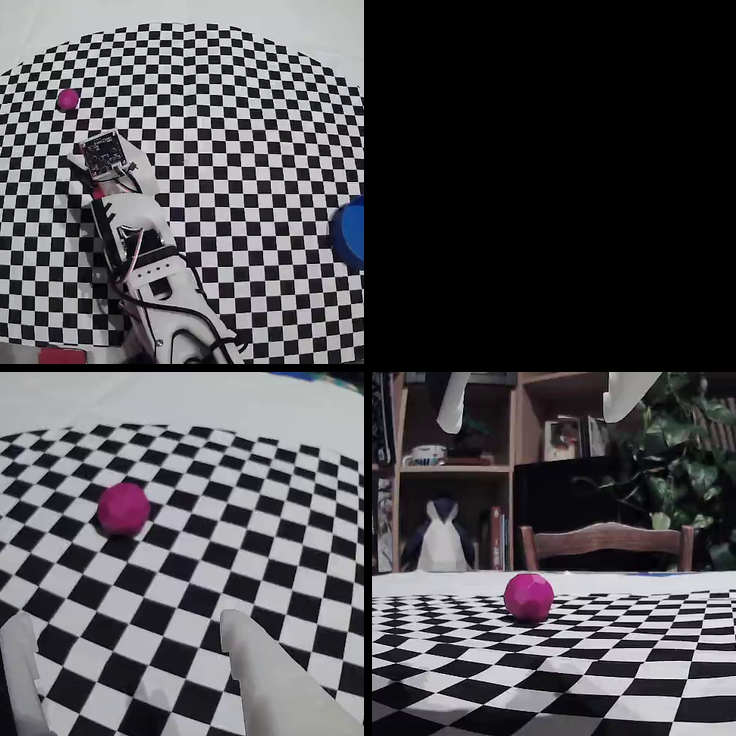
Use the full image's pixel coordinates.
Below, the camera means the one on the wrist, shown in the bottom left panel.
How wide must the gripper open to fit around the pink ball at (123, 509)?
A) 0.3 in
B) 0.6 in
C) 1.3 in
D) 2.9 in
C) 1.3 in

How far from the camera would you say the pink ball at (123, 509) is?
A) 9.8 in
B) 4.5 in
A) 9.8 in

